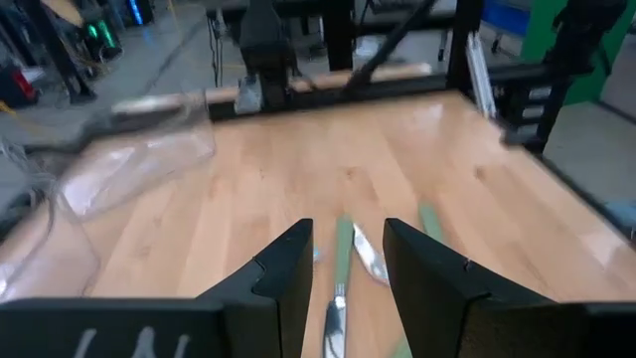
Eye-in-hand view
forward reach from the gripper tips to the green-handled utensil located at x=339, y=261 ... 19 cm.
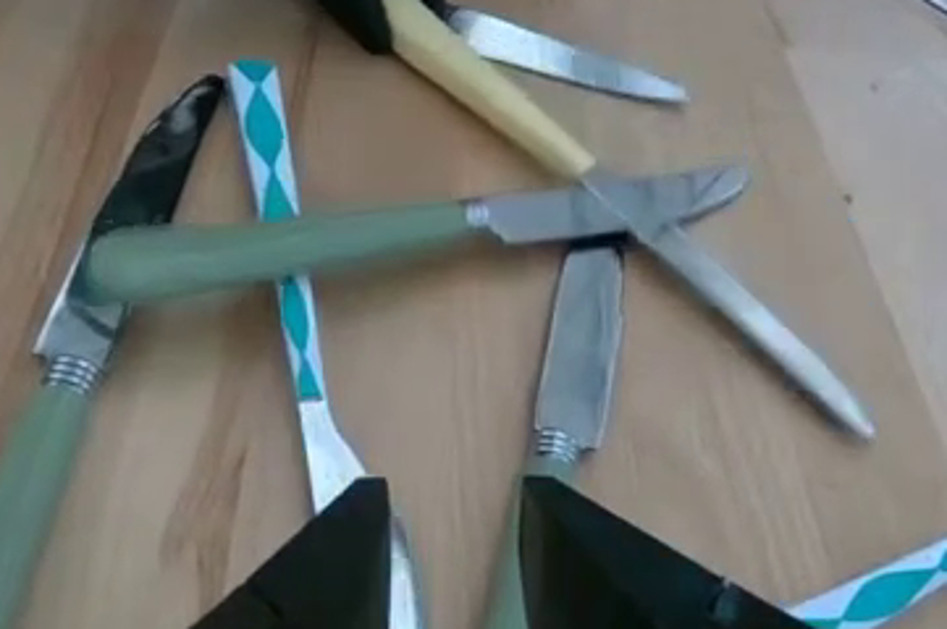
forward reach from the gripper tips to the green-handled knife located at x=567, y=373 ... 10 cm.
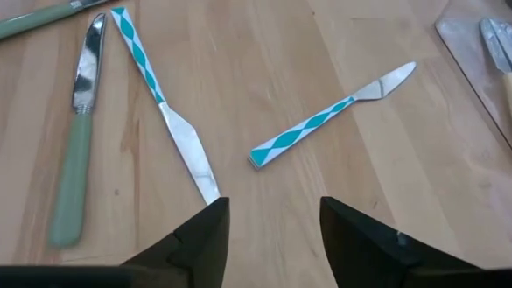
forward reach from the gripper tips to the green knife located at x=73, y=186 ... 7 cm.
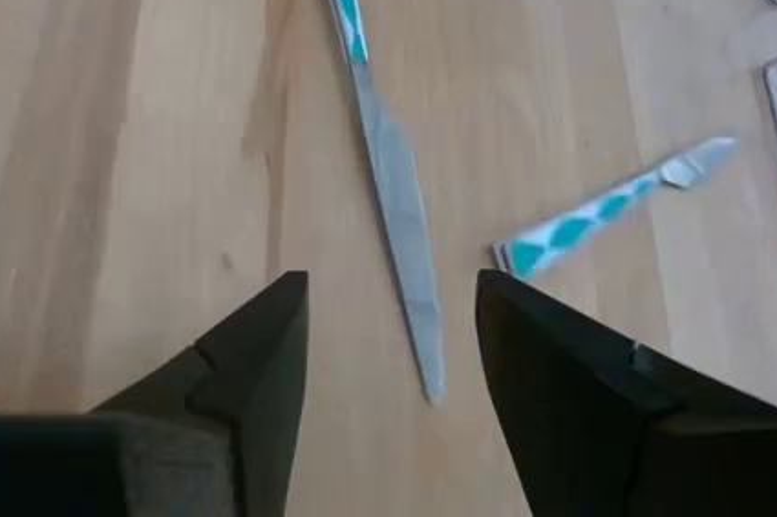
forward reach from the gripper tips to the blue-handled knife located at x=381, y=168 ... 9 cm.
